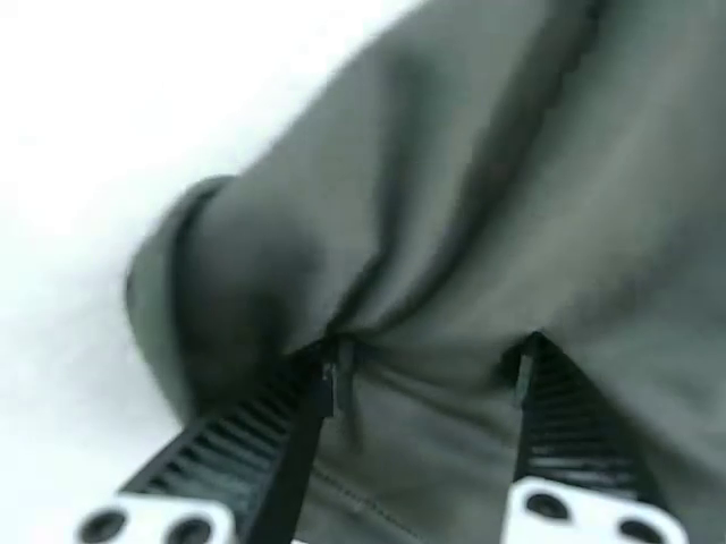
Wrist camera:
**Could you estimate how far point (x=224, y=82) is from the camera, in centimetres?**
Approx. 9.0 centimetres

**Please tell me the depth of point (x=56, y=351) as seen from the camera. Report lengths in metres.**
Approx. 0.114 metres

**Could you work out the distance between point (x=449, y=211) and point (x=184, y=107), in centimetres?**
Approx. 5.4 centimetres

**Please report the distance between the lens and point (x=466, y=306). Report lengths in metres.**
Approx. 0.117 metres

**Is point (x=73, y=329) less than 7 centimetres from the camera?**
No

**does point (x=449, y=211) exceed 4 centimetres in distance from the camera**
Yes

